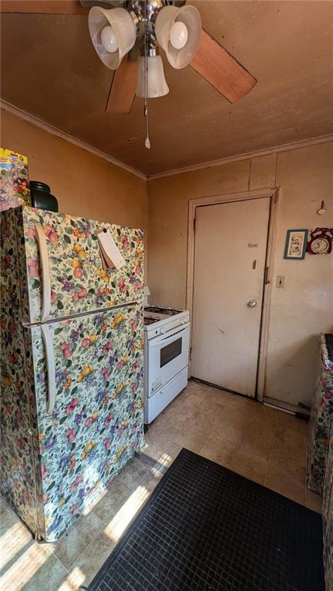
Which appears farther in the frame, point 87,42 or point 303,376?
point 303,376

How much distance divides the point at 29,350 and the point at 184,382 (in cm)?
187

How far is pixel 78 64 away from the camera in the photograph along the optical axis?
119cm

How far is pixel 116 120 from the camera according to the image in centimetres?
165

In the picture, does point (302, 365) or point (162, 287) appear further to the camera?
point (162, 287)

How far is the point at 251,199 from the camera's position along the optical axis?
2.20 meters

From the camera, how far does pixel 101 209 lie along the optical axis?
222 cm

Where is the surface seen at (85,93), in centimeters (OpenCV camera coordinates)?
(-49, -123, 139)

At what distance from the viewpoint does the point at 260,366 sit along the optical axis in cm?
230

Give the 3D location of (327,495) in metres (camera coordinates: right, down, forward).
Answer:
(0.83, 1.03, 1.17)

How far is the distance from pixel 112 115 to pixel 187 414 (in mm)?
2508

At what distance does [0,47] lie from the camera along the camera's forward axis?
3.60 feet

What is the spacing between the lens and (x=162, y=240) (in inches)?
109

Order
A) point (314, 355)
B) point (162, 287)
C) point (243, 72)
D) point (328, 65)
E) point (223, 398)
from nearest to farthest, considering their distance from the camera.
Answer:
point (243, 72), point (328, 65), point (314, 355), point (223, 398), point (162, 287)

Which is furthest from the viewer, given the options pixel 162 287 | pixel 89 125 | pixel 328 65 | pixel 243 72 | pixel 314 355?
pixel 162 287

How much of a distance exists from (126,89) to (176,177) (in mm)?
1600

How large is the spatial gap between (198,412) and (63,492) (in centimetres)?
132

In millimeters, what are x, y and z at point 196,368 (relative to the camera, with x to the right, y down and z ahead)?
(353, 871, 2717)

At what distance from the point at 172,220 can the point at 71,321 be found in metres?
1.94

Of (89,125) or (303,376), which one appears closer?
(89,125)

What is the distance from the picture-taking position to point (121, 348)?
4.65ft

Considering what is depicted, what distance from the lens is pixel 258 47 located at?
1.11m

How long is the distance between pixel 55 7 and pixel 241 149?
67.5 inches
